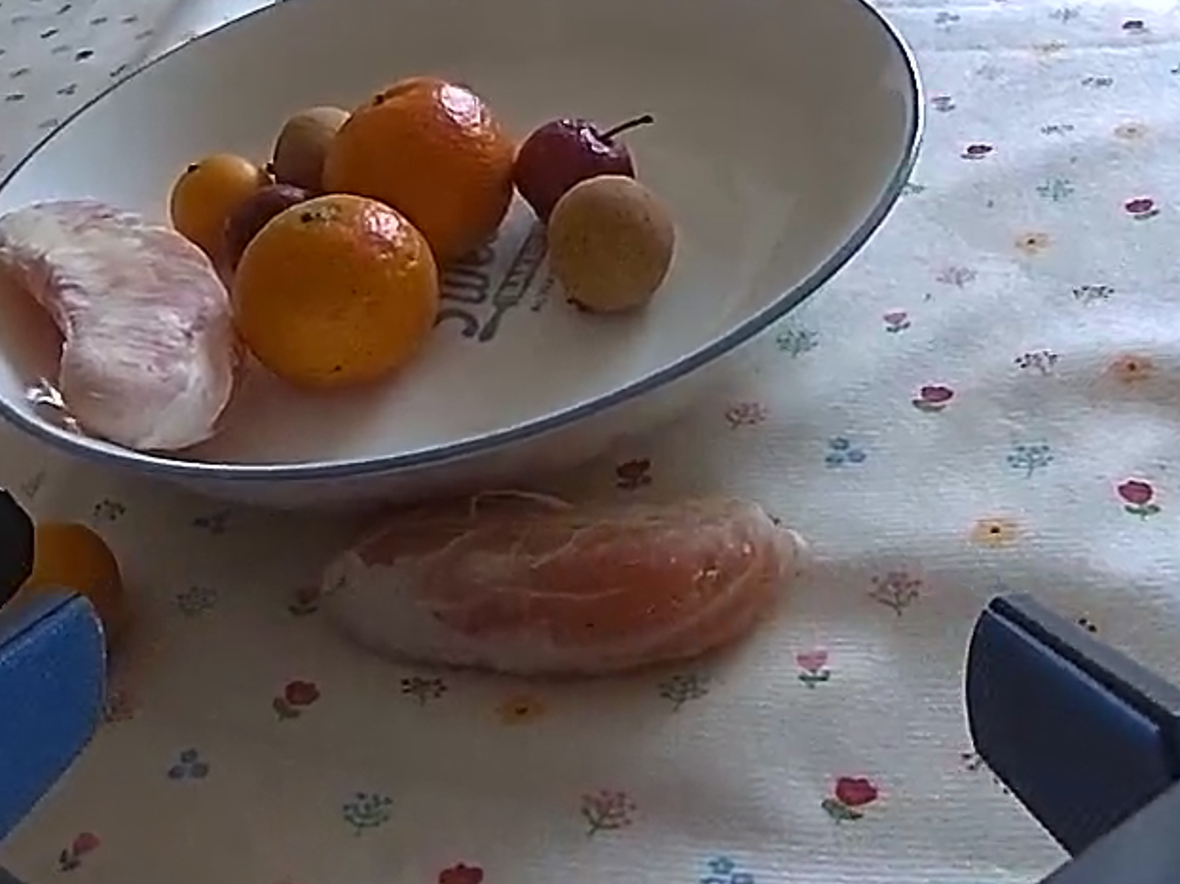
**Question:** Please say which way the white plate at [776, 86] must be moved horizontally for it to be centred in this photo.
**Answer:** Left.

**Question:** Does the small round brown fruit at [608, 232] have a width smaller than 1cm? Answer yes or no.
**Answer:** No.

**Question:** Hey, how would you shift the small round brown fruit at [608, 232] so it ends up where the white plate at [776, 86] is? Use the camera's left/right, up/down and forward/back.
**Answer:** Right 4.0cm, then up 3.3cm, then forward 3.3cm.

